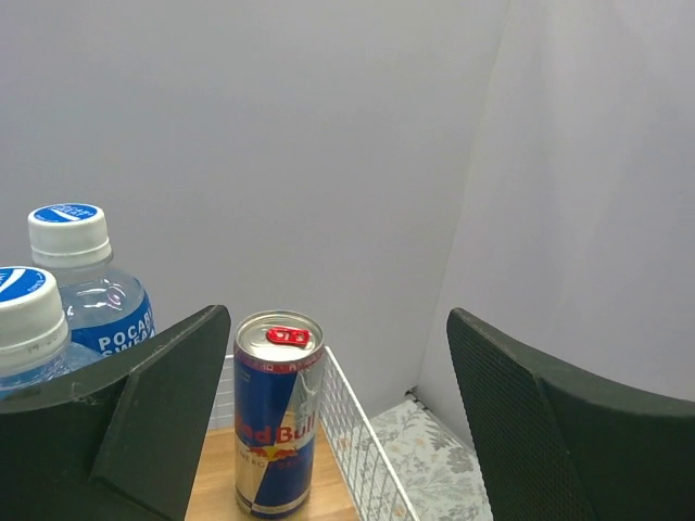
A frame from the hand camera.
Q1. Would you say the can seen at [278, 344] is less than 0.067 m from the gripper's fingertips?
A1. nope

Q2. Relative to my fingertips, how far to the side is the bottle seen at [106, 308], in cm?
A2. 10.5 cm to the left

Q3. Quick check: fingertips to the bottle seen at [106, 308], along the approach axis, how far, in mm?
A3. around 26 mm

